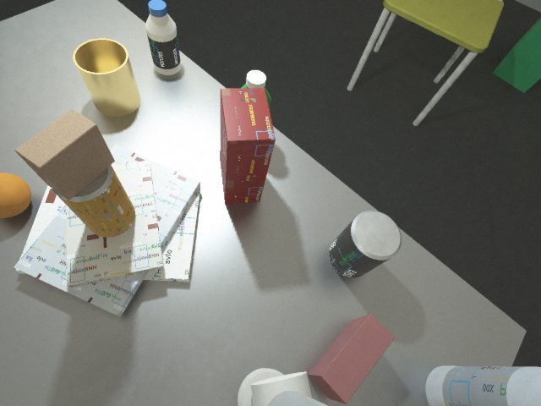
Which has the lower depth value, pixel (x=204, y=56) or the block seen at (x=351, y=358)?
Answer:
The block seen at (x=351, y=358).
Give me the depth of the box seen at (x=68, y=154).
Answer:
Roughly 0.312 m.
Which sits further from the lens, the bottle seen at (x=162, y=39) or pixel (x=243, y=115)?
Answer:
The bottle seen at (x=162, y=39).
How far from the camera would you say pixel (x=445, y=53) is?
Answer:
Roughly 1.932 m.
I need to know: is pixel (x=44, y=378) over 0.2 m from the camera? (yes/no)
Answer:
Yes.
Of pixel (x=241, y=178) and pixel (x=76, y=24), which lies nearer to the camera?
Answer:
Pixel (x=241, y=178).
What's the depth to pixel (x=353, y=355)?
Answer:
Roughly 0.413 m.
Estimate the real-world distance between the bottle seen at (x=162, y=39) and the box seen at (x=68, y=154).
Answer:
Roughly 0.380 m.
